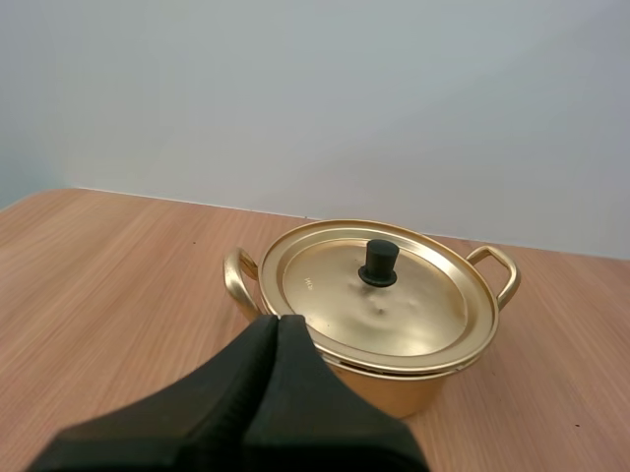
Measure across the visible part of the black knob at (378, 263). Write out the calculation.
Physical size ~ 3.2 cm
Edges: (377, 286), (380, 239)
Size in pixels = sqrt((380 - 377)**2 + (286 - 239)**2) = 47 px
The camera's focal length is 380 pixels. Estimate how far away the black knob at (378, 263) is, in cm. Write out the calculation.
Distance = focal length * physical size / size in pixels = 380 * 3.2 / 47 = 25.9 cm
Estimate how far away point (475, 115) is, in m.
0.423
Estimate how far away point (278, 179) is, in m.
0.473
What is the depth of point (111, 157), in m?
0.468
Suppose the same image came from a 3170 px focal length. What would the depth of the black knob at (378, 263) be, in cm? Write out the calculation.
Distance = focal length * physical size / size in pixels = 3170 * 3.2 / 47 = 215.8 cm
